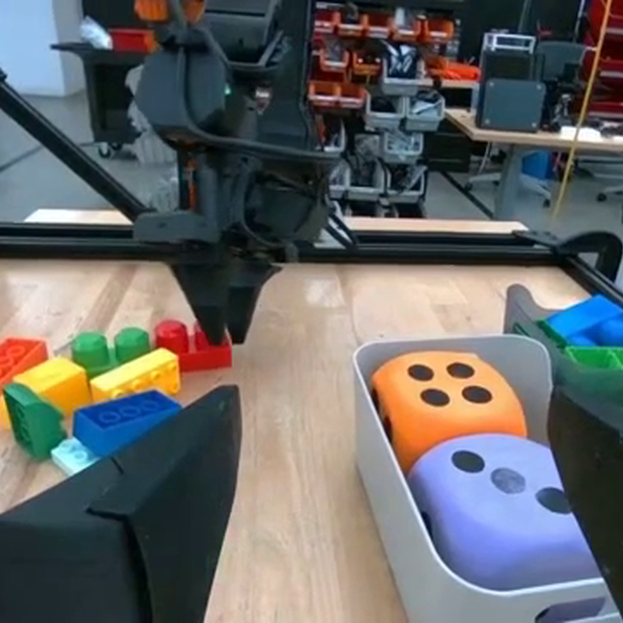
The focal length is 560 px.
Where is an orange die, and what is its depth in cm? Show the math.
Location: (443, 397)
Opposite edges: (383, 420), (507, 382)
Size in the image = sqrt((507 - 383)^2 + (420 - 382)^2) = 130 px
Physical size: about 8.0 cm
Depth = focal length * physical size / size in the image = 560 * 8.0 / 130 = 34.5 cm
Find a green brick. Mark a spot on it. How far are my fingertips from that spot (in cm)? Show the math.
Where the fingertips would meet: at (400, 410), depth: about 10.9 cm
Green brick: at (33, 414), depth: about 35.7 cm
Ahead = object depth - fingertip depth = 35.7 - 10.9 = 24.8 cm
Right of the fingertips: about -21.1 cm
Down from the fingertips: about 4.6 cm
Total distance = sqrt(ahead^2 + right^2 + down^2) = sqrt(24.8^2 + (-21.1)^2 + 4.6^2) = 32.9 cm
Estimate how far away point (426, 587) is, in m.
0.24
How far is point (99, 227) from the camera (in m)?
0.71
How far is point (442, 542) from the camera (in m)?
0.25
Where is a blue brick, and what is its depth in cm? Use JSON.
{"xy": [118, 421], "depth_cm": 36.8}
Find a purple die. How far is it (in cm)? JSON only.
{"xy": [483, 478], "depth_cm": 26.5}
